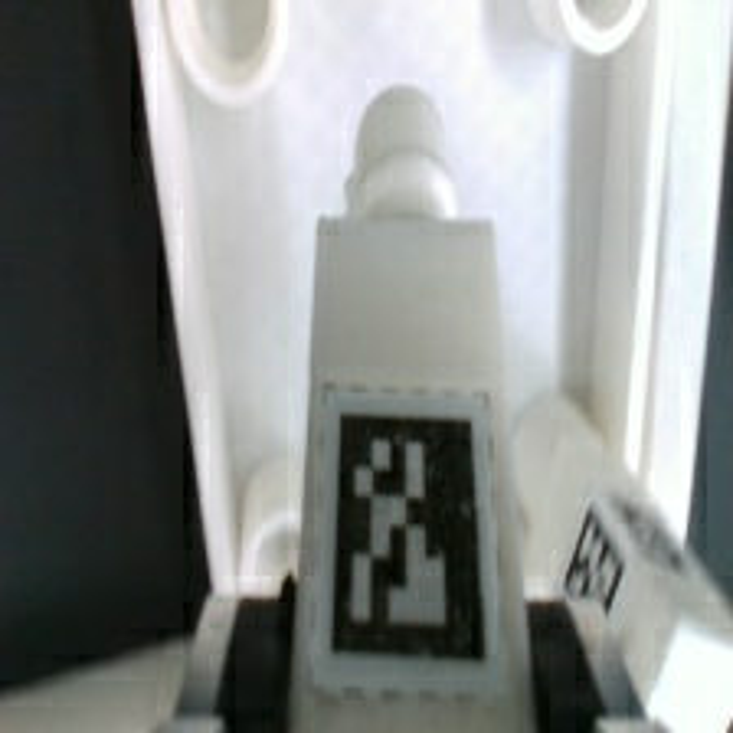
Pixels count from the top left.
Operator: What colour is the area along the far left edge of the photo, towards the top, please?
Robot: Very dark, nearly black
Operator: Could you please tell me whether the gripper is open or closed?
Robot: Closed on an object
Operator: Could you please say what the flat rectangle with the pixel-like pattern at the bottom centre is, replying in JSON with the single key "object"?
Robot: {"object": "fiducial marker"}
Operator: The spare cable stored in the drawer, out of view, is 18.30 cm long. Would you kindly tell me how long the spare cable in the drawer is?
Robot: The spare cable in the drawer is 18.30 cm long.
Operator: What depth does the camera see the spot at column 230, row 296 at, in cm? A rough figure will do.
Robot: 19 centimetres
